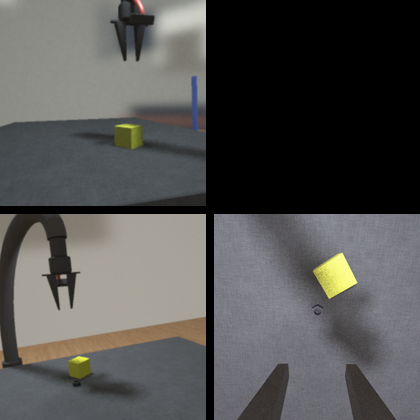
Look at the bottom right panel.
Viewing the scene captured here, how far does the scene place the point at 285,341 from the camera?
39.7 cm

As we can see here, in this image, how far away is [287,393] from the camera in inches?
18.31

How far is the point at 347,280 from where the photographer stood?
278 mm

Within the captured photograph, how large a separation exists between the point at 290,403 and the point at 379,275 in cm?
44.8

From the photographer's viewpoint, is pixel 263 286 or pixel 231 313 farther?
pixel 231 313

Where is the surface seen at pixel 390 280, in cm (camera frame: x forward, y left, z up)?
(33.5, -16.0, 8.1)

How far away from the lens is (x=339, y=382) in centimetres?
44.6

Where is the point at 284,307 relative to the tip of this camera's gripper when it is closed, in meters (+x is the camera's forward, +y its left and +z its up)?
(0.261, 0.078, 0.058)

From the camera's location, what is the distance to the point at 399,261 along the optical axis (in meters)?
0.320

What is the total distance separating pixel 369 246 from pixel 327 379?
359 millimetres

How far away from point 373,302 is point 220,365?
446mm

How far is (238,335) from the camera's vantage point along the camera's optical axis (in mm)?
392

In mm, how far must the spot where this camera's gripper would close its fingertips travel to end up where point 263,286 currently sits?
291

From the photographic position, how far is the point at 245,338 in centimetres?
39.5

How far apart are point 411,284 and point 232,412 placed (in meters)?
0.644

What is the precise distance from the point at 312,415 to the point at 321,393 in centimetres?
10.2

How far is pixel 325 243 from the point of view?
310 millimetres

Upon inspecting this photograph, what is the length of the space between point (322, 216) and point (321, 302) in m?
0.173

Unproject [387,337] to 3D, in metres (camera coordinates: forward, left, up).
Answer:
(0.387, -0.179, -0.052)

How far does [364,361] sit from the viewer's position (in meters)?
0.416

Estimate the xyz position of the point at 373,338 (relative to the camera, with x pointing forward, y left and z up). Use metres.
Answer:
(0.389, -0.143, -0.054)
